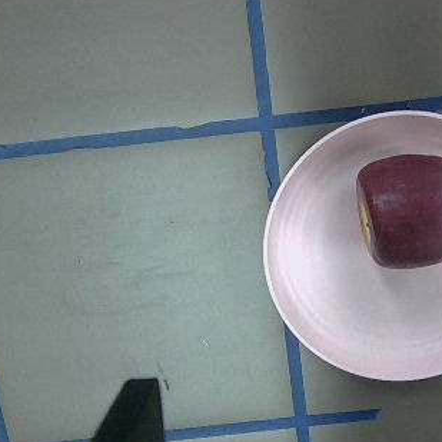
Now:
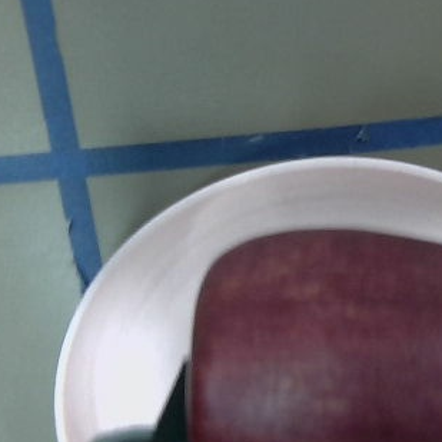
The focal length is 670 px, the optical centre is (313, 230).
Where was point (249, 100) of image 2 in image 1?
[356, 89]
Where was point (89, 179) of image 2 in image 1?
[276, 130]
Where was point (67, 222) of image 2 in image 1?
[264, 152]
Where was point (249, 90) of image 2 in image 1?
[356, 85]
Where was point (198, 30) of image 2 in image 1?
[332, 57]
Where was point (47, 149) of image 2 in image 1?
[257, 115]
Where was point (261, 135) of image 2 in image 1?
[361, 106]
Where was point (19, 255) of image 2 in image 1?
[239, 170]
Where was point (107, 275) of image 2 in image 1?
[294, 170]
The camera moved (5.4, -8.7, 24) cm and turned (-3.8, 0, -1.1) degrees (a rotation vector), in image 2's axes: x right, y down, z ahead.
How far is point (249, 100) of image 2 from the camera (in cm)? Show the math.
In image 1: (356, 89)
Lens distortion: small
With the camera's turn undone = (356, 89) rotated by (3.8, 0, 1.1) degrees = (360, 43)
Disparity in x = 360 − 249 = 111 px
Pixels from centre = 360 − 313 = 47 px
Depth = (focal length × move right − pixels from centre × move ahead) ÷ disparity = (670 × 5.4 − 47 × 24) ÷ 111 = (3618 − 1128) ÷ 111 = 2490 ÷ 111 = 22.4 cm
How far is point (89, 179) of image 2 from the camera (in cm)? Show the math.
In image 1: (276, 130)
Lens distortion: small
With the camera's turn undone = (276, 130) rotated by (3.8, 0, 1.1) degrees = (278, 83)
Disparity in x = 278 − 89 = 189 px
Pixels from centre = 278 − 313 = -35 px
Depth = (focal length × move right − pixels from centre × move ahead) ÷ disparity = (670 × 5.4 − (-35) × 24) ÷ 189 = (3618 − (-840)) ÷ 189 = 4458 ÷ 189 = 23.6 cm
